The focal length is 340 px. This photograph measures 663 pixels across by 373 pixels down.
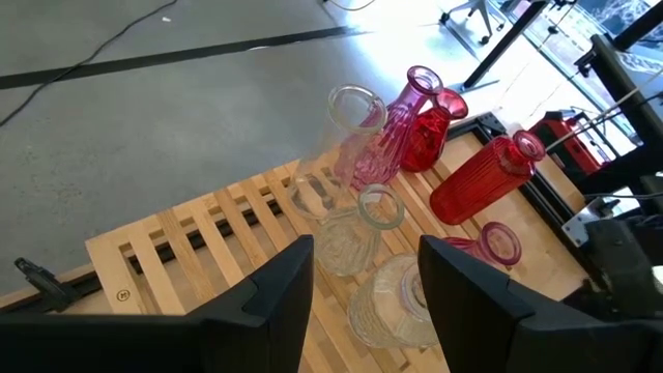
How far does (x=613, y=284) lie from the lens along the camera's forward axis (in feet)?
0.64

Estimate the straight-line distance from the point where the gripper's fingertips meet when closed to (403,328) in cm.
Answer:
16.7

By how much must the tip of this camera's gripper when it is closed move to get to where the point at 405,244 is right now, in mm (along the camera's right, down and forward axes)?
(70, 42, 270)

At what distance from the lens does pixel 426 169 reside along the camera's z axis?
42.3cm

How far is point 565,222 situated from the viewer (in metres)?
0.72

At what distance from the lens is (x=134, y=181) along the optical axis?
1.36m

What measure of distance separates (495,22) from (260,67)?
2228 millimetres

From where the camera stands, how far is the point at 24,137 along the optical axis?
51.18 inches

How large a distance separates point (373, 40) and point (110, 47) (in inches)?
65.09

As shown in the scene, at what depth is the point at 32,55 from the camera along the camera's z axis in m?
1.49

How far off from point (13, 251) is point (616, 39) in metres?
2.00

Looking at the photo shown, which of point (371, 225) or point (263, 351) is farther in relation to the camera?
point (371, 225)

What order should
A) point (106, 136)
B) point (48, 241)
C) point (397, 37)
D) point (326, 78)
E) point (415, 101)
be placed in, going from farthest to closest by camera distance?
point (397, 37), point (326, 78), point (106, 136), point (48, 241), point (415, 101)

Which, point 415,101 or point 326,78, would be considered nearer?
point 415,101

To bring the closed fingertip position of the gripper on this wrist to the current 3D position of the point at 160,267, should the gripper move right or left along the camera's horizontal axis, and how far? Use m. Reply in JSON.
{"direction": "left", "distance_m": 0.158}

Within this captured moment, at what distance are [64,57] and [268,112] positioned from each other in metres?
0.96

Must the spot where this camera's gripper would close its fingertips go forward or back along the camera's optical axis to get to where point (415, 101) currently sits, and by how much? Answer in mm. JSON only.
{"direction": "forward", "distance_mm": 191}

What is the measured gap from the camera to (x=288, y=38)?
84.08 inches

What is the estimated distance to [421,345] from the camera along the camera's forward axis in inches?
9.86

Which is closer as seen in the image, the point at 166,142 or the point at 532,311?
the point at 532,311

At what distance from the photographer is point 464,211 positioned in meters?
0.39

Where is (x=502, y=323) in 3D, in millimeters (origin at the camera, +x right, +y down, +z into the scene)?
(31, 25, 62)

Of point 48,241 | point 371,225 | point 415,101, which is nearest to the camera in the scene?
point 371,225

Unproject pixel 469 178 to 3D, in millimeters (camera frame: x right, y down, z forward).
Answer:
(149, -12, 368)

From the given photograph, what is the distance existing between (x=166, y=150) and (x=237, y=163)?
0.31 m

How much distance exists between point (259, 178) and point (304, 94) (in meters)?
1.69

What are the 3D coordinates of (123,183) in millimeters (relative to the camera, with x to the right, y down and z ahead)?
(-849, -24, 1340)
